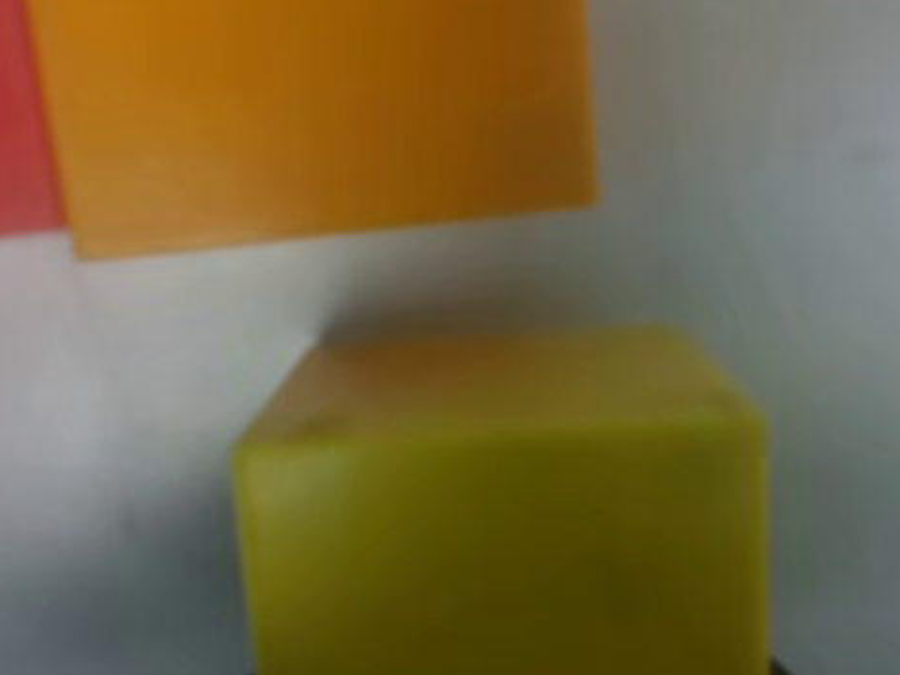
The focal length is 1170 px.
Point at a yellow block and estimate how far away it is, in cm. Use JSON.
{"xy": [506, 602], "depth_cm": 8.9}
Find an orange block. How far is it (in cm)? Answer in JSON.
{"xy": [314, 91], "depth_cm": 8.9}
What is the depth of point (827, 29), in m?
0.129
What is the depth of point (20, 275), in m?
0.131
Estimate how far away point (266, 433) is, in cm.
8.9
